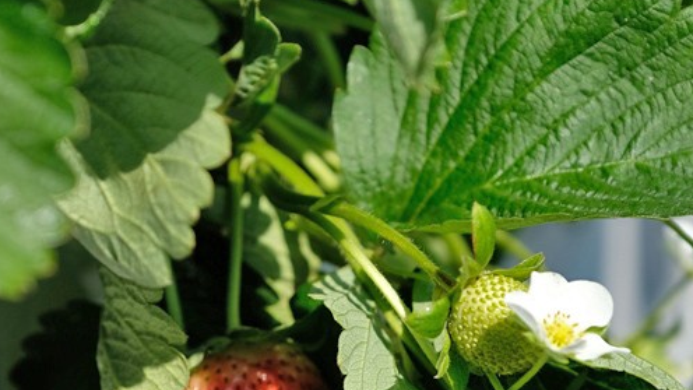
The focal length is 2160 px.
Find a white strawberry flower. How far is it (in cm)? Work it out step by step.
Location: (565, 315)
Edges: (516, 290), (626, 348)
Span in the image = √((626 - 516)² + (348 - 290)²) = 124 px
Real span ≈ 2.0 cm
Depth = focal length · real span / span in the image = 2160 · 2.0 / 124 = 34.8 cm
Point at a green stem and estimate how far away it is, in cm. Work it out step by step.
Location: (235, 245)
Edges: (232, 331), (238, 155)
Span in the image = √((238 - 232)² + (331 - 155)²) = 176 px
Real span ≈ 3.1 cm
Depth = focal length · real span / span in the image = 2160 · 3.1 / 176 = 38.0 cm
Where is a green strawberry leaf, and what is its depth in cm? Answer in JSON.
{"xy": [560, 109], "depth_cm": 37.3}
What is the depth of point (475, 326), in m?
0.342
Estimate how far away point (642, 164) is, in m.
0.365
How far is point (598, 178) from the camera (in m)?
0.366
